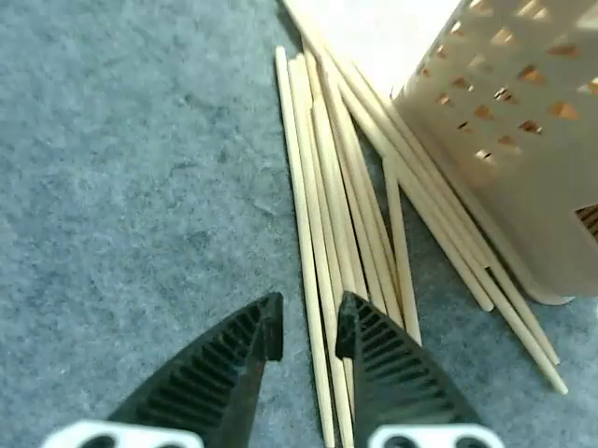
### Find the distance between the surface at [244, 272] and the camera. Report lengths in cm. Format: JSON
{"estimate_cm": 19.4}

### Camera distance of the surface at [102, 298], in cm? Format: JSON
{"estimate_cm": 18.2}

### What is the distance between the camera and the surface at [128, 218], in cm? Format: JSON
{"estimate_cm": 19.0}

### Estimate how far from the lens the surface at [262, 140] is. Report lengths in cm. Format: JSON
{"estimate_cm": 20.9}

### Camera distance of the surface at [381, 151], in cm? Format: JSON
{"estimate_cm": 21.1}

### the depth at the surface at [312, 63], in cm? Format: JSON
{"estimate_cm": 21.8}

